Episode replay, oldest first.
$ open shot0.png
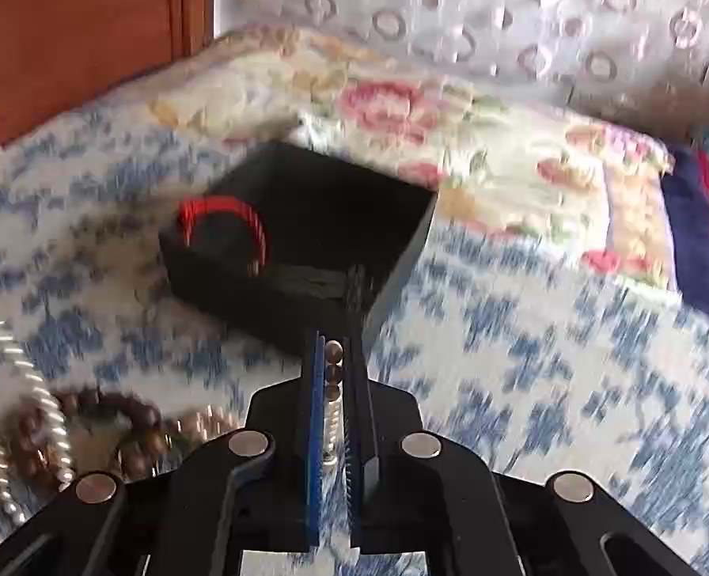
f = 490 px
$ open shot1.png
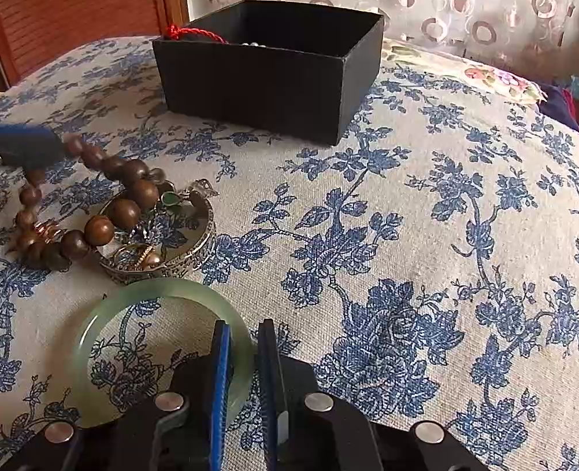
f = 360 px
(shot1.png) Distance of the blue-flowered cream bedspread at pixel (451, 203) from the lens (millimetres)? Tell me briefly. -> Depth: 179 mm.
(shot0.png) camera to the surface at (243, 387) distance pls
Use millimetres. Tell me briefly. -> About 261 mm from the camera.
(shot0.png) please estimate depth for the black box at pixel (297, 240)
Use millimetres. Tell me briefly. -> Somewhere near 340 mm.
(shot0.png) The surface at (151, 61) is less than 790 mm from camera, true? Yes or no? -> No.
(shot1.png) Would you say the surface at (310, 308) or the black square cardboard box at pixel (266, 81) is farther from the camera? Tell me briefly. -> The black square cardboard box at pixel (266, 81) is deeper.
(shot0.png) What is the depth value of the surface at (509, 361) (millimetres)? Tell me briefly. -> Roughly 290 mm.
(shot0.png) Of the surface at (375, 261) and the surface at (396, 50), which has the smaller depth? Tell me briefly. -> The surface at (375, 261) is closer to the camera.
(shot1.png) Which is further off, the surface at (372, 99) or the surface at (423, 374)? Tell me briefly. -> The surface at (372, 99) is further.
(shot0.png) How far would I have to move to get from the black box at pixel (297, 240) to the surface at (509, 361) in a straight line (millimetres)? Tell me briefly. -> Somewhere around 165 mm.
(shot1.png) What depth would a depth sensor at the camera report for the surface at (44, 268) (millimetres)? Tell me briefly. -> Looks like 145 mm.
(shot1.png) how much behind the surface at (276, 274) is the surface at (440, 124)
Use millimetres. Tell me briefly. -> The surface at (440, 124) is 85 mm farther back.
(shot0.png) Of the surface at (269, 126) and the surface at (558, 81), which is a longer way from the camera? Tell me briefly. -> The surface at (558, 81) is further away.
